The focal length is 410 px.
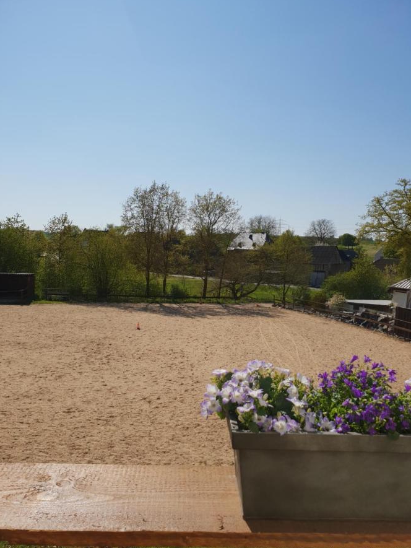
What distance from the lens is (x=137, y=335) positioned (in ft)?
49.5

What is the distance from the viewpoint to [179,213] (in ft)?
95.8

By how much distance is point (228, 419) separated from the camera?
319 centimetres

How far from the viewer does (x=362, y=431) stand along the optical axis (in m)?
3.04

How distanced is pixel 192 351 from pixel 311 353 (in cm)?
378

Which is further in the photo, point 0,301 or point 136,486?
point 0,301

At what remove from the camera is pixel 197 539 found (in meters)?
2.75

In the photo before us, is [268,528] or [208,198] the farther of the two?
[208,198]

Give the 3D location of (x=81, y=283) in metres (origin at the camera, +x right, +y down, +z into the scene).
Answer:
(-8.21, 0.66, 27.06)

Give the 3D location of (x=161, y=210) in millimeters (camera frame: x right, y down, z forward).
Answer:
(-3041, -4396, 28517)

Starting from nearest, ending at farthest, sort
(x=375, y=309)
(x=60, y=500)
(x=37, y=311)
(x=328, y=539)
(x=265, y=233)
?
1. (x=328, y=539)
2. (x=60, y=500)
3. (x=37, y=311)
4. (x=375, y=309)
5. (x=265, y=233)

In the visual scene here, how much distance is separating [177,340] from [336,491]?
460 inches

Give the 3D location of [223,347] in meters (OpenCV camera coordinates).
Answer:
(0.58, 2.43, 13.46)

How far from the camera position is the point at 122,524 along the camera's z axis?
9.65 feet

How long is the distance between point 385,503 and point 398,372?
8.44 m

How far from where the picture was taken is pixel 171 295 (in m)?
29.1

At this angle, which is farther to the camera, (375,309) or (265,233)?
(265,233)

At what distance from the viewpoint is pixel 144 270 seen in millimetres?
28354

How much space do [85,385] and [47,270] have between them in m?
19.6

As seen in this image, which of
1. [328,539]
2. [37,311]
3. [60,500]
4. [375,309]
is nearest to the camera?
[328,539]

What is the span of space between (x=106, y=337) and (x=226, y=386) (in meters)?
11.5

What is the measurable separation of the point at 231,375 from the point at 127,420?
11.6ft

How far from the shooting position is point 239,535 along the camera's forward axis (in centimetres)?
281
